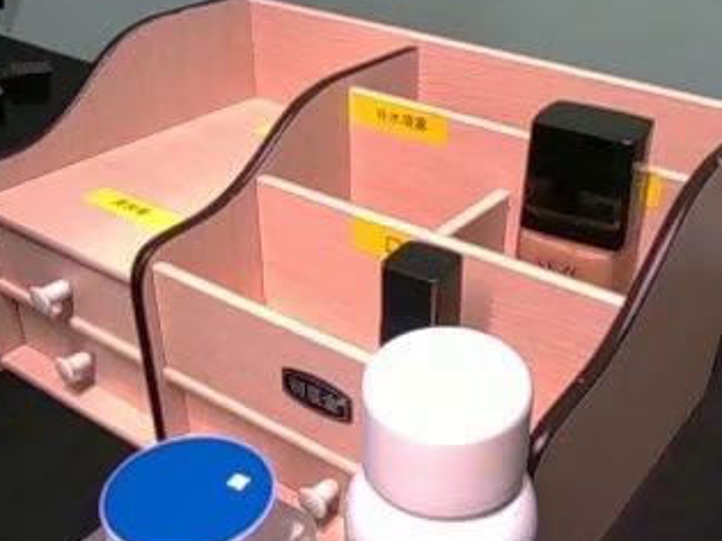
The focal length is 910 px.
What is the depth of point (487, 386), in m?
0.182
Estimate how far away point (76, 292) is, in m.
0.366
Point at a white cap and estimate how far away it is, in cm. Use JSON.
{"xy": [445, 390], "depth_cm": 18.1}
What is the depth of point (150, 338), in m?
0.340
